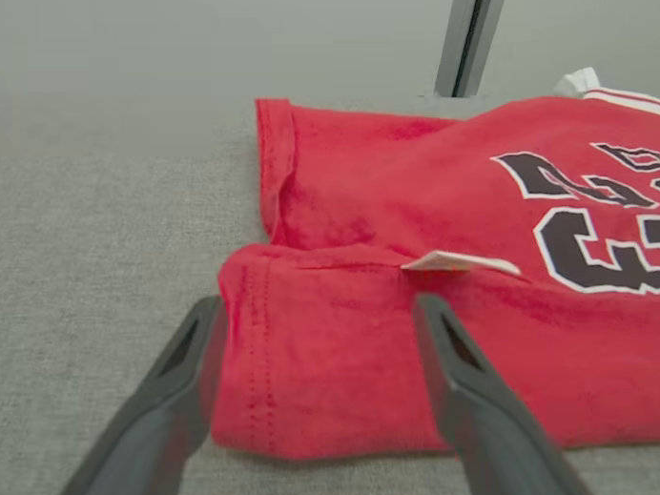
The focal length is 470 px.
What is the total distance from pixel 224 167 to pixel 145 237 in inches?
2.70

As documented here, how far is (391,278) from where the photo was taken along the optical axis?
5.94 inches

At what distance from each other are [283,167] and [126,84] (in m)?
0.547

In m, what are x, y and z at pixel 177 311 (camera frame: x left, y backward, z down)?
(0.058, -0.177, 0.024)

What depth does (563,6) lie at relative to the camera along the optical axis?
0.627m

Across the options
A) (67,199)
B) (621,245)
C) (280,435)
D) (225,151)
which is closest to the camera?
(280,435)

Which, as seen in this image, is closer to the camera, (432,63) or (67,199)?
(67,199)

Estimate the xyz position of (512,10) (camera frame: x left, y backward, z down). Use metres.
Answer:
(-0.245, -0.628, -0.318)

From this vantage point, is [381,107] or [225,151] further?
[381,107]

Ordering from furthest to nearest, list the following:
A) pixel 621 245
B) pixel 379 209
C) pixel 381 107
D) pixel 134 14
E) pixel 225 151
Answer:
1. pixel 134 14
2. pixel 381 107
3. pixel 225 151
4. pixel 621 245
5. pixel 379 209

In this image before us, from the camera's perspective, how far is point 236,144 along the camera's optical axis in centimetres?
28.4

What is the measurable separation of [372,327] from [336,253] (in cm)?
3.0

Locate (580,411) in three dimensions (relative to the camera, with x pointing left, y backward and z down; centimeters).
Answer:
(-7.7, -13.7, 5.0)

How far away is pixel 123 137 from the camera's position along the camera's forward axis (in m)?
0.288

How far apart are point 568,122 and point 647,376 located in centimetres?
20.2

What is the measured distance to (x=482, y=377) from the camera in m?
0.079

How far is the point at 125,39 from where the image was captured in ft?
2.053

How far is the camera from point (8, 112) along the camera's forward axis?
32.1 cm

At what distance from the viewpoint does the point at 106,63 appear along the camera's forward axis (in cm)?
64.3

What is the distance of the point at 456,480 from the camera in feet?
0.442

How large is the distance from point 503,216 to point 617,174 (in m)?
0.105
